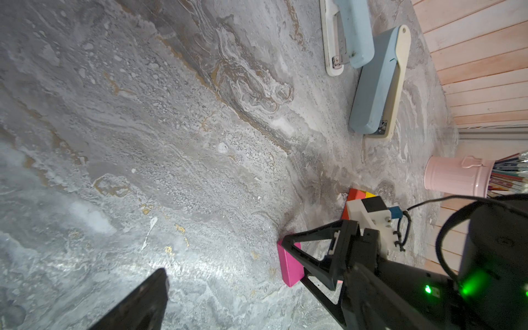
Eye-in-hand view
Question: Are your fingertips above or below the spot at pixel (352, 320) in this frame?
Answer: The fingertips appear above the spot at pixel (352, 320) in the frame.

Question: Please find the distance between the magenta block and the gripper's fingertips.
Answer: Measured at the fingertips, my distance to the magenta block is 16.2 cm.

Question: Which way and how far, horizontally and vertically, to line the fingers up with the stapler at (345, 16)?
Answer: The planar move that aligns the end effector with the stapler at (345, 16) is 9.5 cm to the right and 13.6 cm up.

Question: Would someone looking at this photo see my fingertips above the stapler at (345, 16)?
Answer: No.

